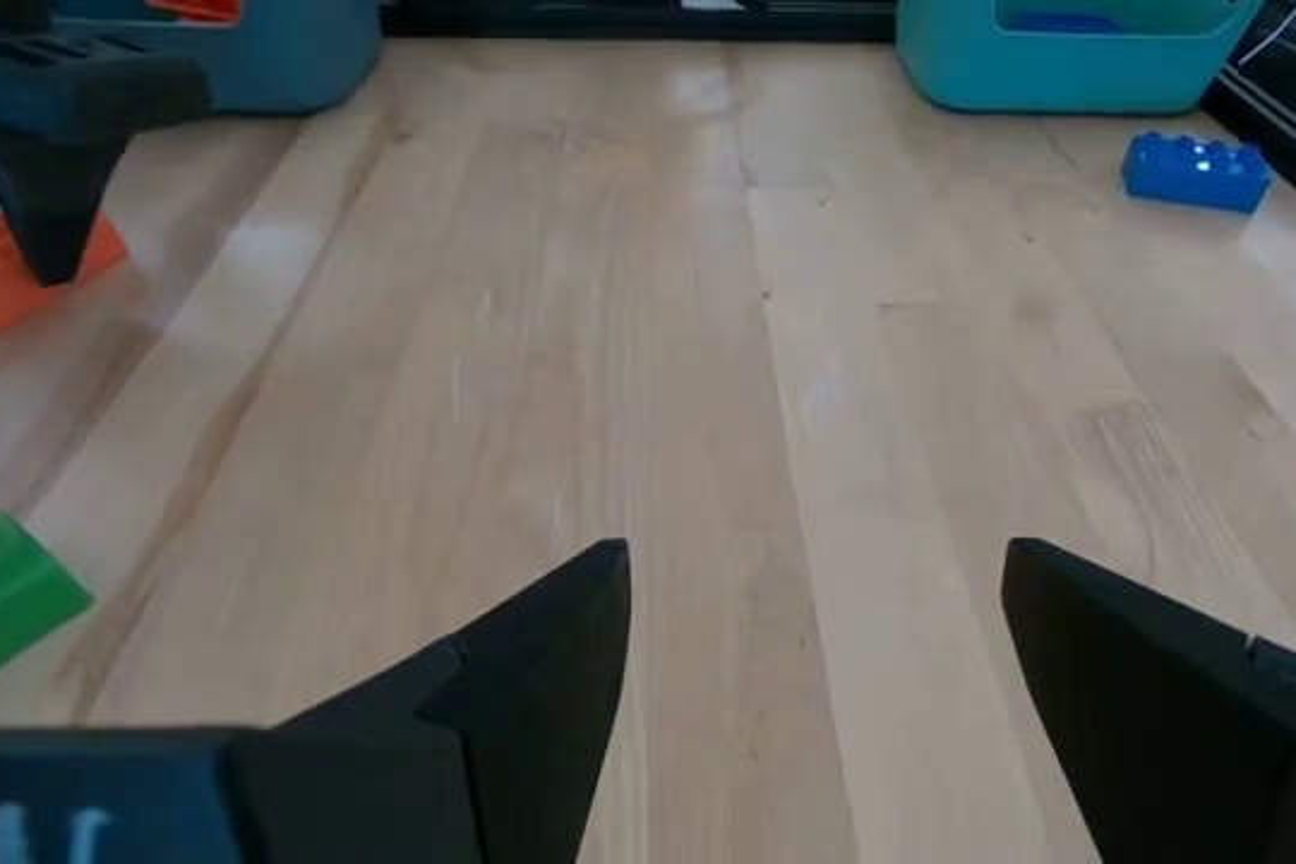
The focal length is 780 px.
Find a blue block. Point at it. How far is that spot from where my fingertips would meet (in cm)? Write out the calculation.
Where the fingertips would meet: at (819, 570), depth ~ 10.9 cm
Blue block: at (1184, 169), depth ~ 38.0 cm
Forward = object depth - fingertip depth = 38.0 - 10.9 = 27.1 cm
Right of the fingertips ~ 20.7 cm
Down from the fingertips ~ -15.1 cm
Distance = sqrt(forward**2 + right**2 + down**2) = sqrt(27.1**2 + 20.7**2 + (-15.1)**2) = 37.3 cm
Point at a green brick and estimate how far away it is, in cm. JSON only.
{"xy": [27, 591], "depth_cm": 19.2}
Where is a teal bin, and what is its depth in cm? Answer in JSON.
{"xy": [982, 63], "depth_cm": 42.6}
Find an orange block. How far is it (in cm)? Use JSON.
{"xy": [10, 298], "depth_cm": 28.7}
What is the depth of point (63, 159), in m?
0.265
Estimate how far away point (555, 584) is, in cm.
8.9
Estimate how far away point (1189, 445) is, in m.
0.268
